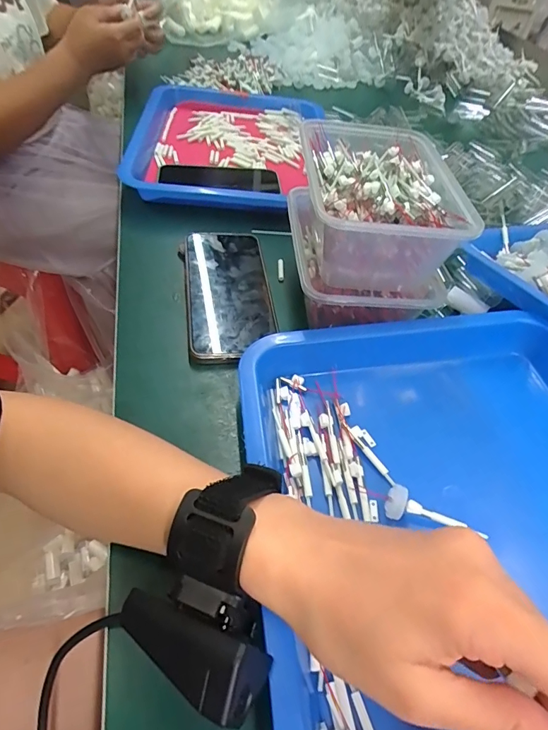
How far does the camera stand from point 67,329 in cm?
87.4

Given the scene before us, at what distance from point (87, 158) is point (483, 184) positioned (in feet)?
2.213

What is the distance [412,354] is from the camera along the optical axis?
0.347 metres

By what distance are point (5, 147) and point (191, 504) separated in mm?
775

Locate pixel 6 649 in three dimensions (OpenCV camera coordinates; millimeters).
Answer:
(-225, 238, 351)

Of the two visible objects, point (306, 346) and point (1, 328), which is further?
point (1, 328)

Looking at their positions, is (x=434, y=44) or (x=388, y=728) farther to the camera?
(x=434, y=44)

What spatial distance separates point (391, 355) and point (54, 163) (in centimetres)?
69.6

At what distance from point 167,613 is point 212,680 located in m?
0.033

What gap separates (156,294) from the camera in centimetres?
38.8

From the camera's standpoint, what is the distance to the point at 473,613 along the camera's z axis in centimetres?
13.3

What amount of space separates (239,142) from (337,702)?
63.4 centimetres

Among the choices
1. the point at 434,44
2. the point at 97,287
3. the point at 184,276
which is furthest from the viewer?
the point at 434,44

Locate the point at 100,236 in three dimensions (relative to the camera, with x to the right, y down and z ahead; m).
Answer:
(-0.308, -0.227, 0.744)

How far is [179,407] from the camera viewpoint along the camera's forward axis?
319 mm

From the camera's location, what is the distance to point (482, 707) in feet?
0.460

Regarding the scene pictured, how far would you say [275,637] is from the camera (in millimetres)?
202

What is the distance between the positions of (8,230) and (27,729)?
0.687m

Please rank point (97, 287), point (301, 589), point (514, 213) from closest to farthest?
point (301, 589) → point (514, 213) → point (97, 287)

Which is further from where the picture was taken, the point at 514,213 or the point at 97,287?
the point at 97,287

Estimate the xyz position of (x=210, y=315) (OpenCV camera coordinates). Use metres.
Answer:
(-0.055, -0.042, 0.361)

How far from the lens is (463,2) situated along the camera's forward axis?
916 millimetres

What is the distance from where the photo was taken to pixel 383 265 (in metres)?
0.345
